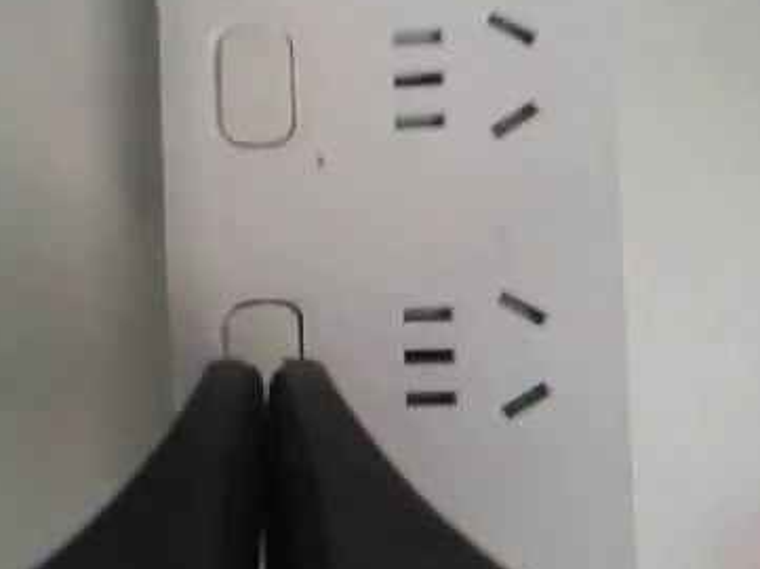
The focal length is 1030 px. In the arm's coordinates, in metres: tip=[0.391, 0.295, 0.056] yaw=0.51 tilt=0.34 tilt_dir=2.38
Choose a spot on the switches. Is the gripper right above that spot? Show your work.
Switches: at (255, 89)
Going straight down, the gripper lands at: (291, 372)
Offset right in the picture ~ -0.005 m
Offset up in the picture ~ 0.050 m
Picture right, in the arm's axes = (cos(yaw), sin(yaw)) = (cos(0.51), sin(0.51)) = (0.873, 0.488)
Picture up, in the arm's axes = (-sin(yaw), cos(yaw)) = (-0.488, 0.873)
Move = offset right * picture right + offset up * picture up = -0.005 * (0.873, 0.488) + 0.050 * (-0.488, 0.873) = (-0.029, 0.041) m
Goal = tip + move = (0.391, 0.295) + (-0.029, 0.041) = (0.362, 0.336) m
Distance to move = sqrt((-0.029)**2 + 0.041**2) = 0.050 m
Lined up (within 0.02 m)? 0.050 >= 0.02, so no
